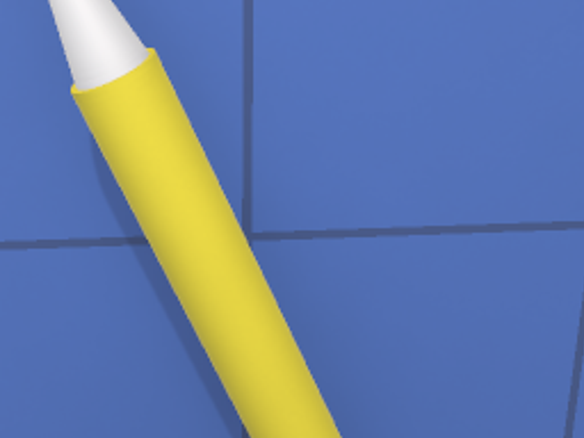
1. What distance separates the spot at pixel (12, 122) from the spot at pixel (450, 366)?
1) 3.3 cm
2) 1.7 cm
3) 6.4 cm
3)
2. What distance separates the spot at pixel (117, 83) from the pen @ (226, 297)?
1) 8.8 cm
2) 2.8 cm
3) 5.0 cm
2)
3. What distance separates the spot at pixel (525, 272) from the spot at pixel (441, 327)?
1.3 cm.
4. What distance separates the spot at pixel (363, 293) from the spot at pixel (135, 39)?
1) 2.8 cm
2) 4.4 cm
2)
